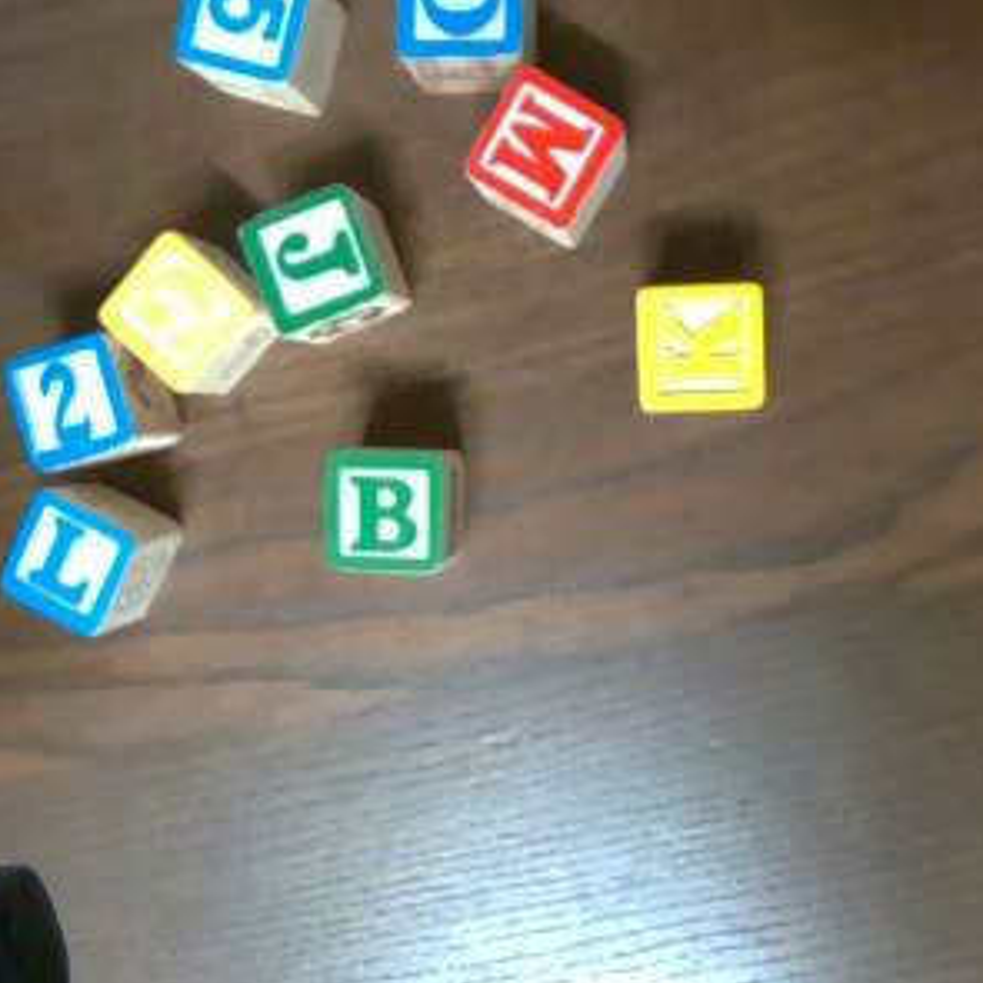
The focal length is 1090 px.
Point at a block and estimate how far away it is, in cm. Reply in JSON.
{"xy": [551, 154], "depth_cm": 26.2}
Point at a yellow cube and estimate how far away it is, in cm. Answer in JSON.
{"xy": [188, 314], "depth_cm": 27.3}
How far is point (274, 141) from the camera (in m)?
0.297
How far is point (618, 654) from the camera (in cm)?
30.5
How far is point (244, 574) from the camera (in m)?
0.311
